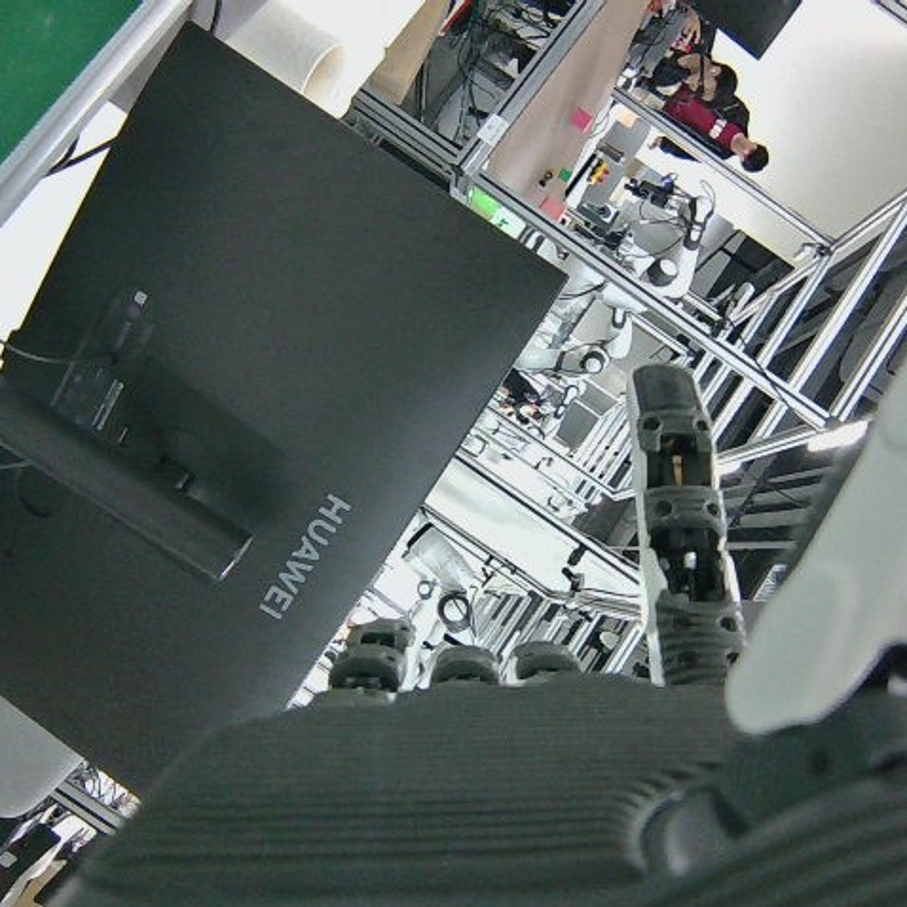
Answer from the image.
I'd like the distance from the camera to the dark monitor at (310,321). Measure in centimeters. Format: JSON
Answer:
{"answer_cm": 60.4}
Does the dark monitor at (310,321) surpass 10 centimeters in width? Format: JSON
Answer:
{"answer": true}
